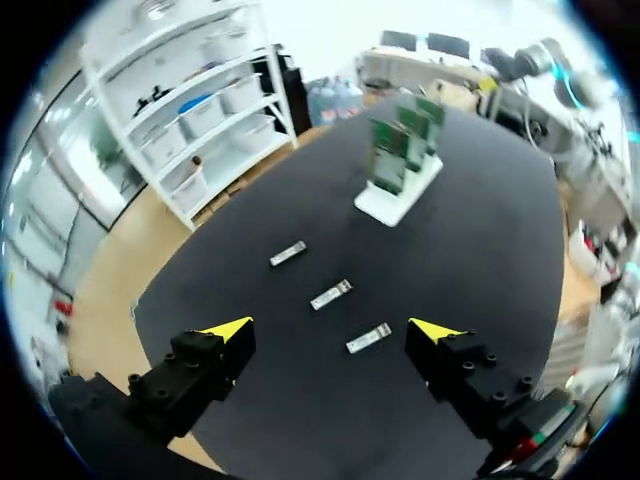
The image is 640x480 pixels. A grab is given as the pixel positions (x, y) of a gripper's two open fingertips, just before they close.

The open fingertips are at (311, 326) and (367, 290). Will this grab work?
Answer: No

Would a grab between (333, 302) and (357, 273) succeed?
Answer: No

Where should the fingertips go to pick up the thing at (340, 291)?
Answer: [[325, 286], [339, 306]]

